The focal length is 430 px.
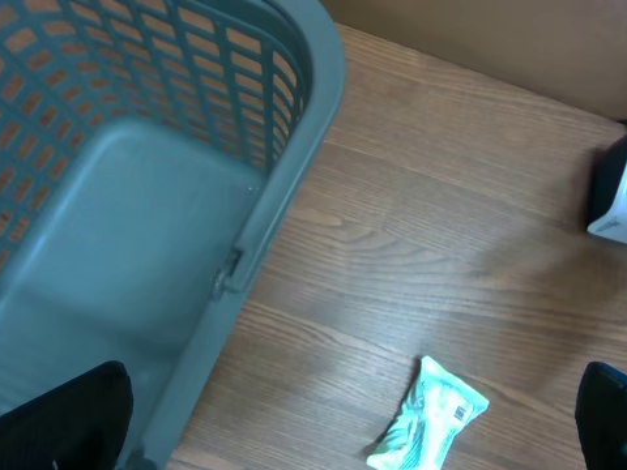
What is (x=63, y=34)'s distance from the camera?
375 millimetres

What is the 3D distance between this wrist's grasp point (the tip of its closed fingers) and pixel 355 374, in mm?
388

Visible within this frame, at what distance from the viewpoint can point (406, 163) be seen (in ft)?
1.696

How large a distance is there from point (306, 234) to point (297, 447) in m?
0.230

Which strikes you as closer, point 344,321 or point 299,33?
point 299,33

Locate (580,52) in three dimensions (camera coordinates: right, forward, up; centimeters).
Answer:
(30.5, 45.9, 20.9)

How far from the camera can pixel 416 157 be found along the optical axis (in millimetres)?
519

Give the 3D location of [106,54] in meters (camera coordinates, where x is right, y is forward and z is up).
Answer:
(-0.183, 0.390, 0.161)

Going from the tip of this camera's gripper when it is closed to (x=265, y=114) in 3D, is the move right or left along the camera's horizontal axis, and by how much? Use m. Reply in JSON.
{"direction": "left", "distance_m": 0.045}

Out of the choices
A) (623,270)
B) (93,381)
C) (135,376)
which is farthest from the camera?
(623,270)

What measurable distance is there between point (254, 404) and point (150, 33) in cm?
36.1

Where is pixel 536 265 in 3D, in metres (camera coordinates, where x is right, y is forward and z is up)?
(0.268, 0.489, -0.037)

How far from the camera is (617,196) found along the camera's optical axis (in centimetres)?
44.4

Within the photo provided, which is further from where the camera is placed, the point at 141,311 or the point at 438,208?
the point at 438,208

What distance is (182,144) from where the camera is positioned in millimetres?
505

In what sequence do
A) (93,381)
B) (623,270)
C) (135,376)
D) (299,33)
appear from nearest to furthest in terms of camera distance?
(93,381)
(299,33)
(135,376)
(623,270)

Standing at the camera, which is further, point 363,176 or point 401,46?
point 401,46

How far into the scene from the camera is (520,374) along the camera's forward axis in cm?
46.1

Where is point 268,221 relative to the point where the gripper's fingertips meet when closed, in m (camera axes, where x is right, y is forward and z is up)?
(-0.028, 0.117, 0.041)

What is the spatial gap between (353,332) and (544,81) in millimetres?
398

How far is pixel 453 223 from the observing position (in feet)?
1.640

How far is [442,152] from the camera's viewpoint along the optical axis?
521 mm

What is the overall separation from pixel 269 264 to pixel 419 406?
0.223 metres

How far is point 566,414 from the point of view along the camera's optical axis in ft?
1.480

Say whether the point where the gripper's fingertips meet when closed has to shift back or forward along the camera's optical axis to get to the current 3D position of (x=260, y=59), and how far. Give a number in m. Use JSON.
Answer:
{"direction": "forward", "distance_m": 0.200}

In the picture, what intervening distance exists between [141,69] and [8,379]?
0.339 m

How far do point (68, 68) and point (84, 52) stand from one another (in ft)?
0.077
